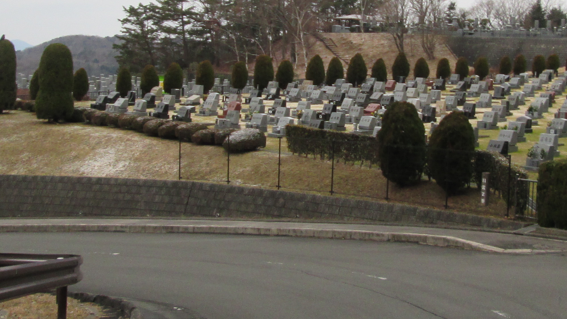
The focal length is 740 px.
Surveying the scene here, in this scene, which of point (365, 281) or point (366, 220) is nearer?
point (365, 281)

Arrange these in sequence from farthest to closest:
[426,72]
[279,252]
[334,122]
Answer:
[426,72] > [334,122] > [279,252]

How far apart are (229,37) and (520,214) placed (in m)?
60.3

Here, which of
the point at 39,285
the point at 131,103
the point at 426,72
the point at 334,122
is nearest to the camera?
the point at 39,285

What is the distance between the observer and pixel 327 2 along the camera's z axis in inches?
3085

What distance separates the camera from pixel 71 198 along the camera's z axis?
25442 mm

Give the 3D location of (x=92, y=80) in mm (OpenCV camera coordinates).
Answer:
(-12567, -5323, 49579)

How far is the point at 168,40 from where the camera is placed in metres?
73.7

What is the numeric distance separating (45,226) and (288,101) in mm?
17740

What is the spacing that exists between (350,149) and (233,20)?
53.6m

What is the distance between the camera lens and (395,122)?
19724mm

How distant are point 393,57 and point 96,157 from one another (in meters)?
53.5

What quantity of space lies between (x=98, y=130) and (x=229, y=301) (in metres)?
23.0

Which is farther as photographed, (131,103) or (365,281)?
(131,103)

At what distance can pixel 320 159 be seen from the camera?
2352cm

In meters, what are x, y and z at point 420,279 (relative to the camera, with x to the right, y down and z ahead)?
(1.98, 1.70, 10.76)

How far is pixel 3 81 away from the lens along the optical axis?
36251 millimetres

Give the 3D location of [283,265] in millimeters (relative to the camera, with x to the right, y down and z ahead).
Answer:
(11, 1759, 12713)

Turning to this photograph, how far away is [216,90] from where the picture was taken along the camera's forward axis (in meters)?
42.3

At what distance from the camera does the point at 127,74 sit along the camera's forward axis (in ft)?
136

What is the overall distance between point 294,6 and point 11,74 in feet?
133

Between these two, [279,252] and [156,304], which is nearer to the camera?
[156,304]

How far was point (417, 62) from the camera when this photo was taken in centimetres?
5177
